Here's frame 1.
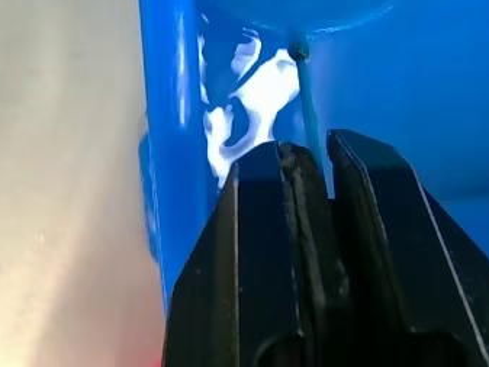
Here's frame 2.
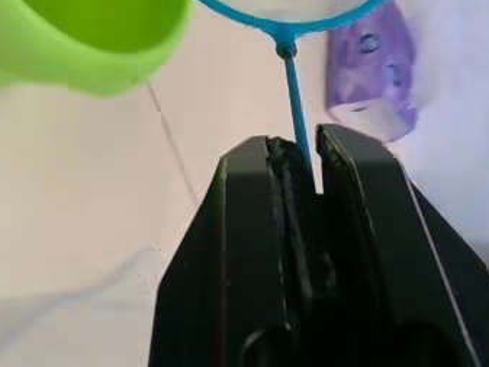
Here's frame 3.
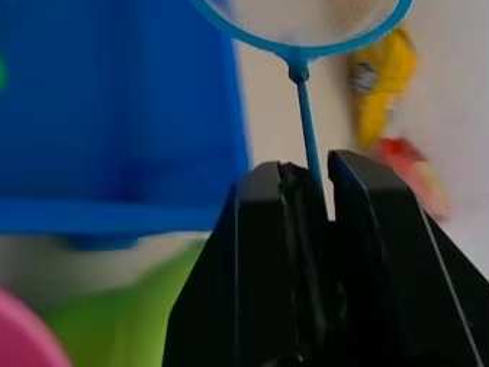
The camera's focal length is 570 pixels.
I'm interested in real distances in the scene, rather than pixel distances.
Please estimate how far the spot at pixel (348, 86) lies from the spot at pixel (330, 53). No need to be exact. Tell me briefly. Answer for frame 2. 5 centimeters or so.
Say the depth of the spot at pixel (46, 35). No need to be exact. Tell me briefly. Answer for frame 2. About 16 centimeters from the camera.
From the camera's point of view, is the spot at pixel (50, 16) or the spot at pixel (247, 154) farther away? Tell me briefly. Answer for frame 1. The more distant is the spot at pixel (50, 16).
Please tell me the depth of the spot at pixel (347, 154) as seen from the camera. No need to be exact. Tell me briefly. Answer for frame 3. Close to 8 centimeters.
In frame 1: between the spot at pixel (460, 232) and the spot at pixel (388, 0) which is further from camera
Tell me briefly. The spot at pixel (388, 0) is further.
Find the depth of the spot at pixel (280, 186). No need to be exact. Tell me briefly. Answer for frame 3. Roughly 8 centimeters.
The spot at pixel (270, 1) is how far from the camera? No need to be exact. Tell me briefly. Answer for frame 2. The camera is 17 centimeters from the spot at pixel (270, 1).
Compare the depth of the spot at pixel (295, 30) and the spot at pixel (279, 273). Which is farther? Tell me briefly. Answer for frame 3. The spot at pixel (295, 30), it's more distant.
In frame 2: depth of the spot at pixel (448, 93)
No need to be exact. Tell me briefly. Close to 73 centimeters.
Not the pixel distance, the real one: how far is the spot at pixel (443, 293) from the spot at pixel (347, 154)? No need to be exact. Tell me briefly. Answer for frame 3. About 3 centimeters, straight-line.
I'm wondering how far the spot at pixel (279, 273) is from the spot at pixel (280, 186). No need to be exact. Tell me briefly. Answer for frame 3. Best guess: 2 centimeters.
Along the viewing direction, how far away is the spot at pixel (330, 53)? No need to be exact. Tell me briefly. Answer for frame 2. 63 centimeters from the camera.
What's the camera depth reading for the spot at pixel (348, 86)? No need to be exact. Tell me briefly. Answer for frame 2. Estimated at 61 centimeters.
